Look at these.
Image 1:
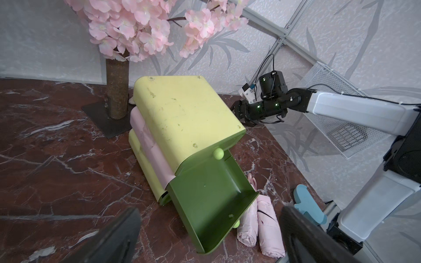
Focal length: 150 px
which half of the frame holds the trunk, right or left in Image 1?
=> Left.
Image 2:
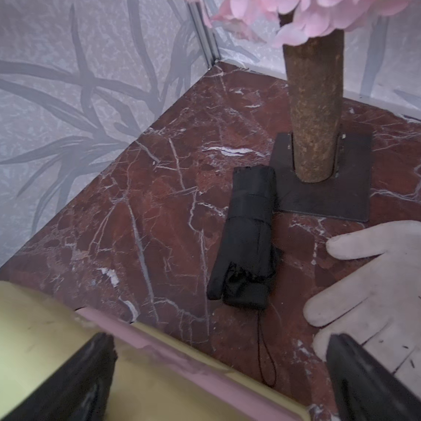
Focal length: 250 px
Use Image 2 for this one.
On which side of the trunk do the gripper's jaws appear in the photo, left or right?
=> Left.
